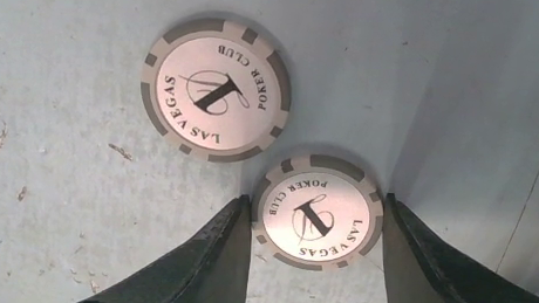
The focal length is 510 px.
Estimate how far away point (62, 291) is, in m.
0.173
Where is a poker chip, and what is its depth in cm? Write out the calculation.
Pixel: (216, 77)
Endpoints: (142, 90), (290, 90)
Size in pixels = 290 − 142 = 148 px
Real size ≈ 4.0 cm
Distance from the camera = focal length × real size / size in pixels = 510 × 4.0 / 148 = 13.8 cm
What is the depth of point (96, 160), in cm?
14.8
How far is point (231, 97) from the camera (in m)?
0.135
